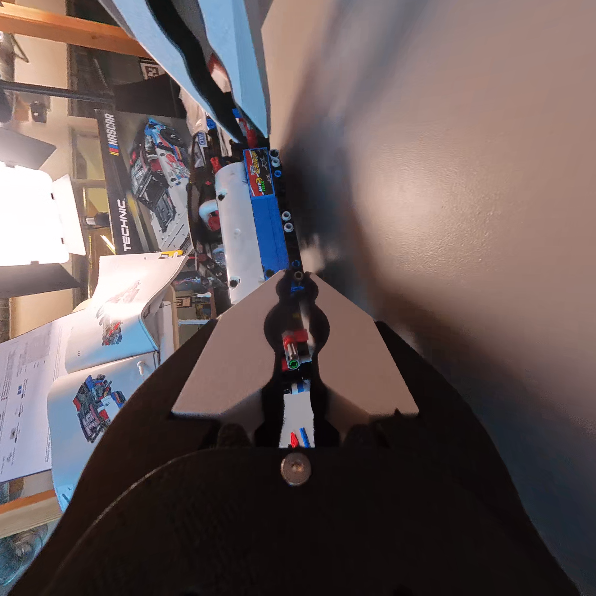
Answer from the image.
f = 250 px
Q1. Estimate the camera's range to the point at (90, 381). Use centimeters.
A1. The depth is 43.0 cm.

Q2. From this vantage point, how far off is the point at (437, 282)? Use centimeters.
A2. The depth is 9.7 cm.

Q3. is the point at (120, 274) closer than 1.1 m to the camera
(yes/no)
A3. yes

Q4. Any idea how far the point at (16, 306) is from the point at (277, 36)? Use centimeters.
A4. About 410.3 cm apart.

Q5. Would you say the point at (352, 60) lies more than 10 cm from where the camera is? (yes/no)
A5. yes

